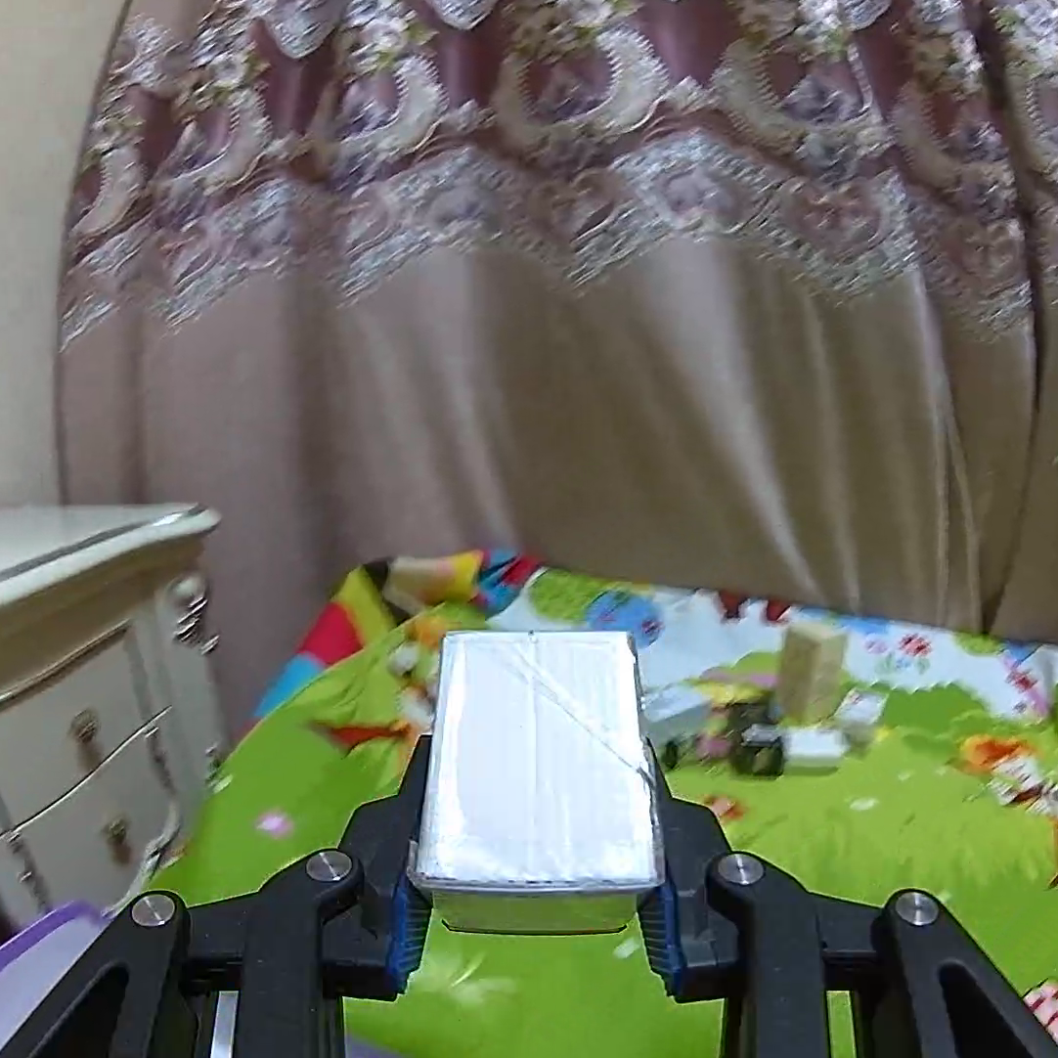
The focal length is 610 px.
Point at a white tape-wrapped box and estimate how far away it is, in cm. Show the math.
Pixel: (540, 719)
Opposite edges: (425, 782), (657, 782)
Span in the image = 657 - 425 = 232 px
Actual span ≈ 3.5 cm
Depth = focal length × actual span / span in the image = 610 × 3.5 / 232 = 9.2 cm
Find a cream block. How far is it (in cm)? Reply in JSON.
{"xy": [815, 676], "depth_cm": 54.8}
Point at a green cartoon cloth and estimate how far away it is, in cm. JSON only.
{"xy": [881, 857], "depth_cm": 36.0}
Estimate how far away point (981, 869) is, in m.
0.324
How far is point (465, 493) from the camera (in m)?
0.785
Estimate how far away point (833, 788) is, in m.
0.452
